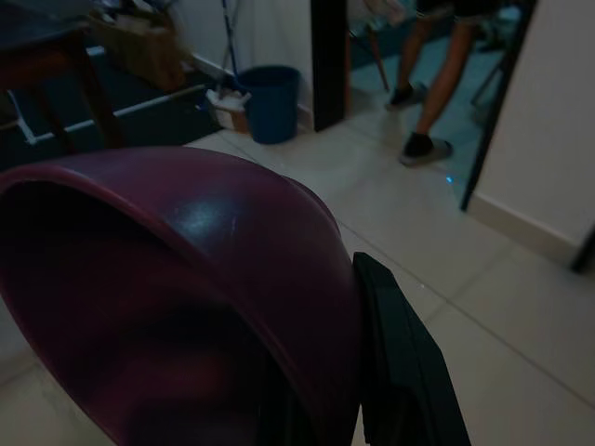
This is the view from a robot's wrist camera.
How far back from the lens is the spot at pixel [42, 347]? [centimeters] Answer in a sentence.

The camera is separated from the spot at pixel [42, 347] by 11.6 centimeters.

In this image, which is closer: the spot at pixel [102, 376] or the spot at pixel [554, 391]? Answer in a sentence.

Of the spot at pixel [102, 376] and the spot at pixel [554, 391], the shallower in depth is the spot at pixel [102, 376].

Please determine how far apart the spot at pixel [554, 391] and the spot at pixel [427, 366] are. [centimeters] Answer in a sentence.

The actual distance between the spot at pixel [554, 391] and the spot at pixel [427, 366] is close to 99.6 centimeters.

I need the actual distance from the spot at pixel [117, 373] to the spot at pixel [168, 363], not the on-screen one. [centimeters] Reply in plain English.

Straight-line distance, the spot at pixel [117, 373] to the spot at pixel [168, 363]: 1.8 centimeters.

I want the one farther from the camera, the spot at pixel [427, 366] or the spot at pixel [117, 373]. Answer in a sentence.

Between the spot at pixel [427, 366] and the spot at pixel [117, 373], the one lying at greater depth is the spot at pixel [117, 373].

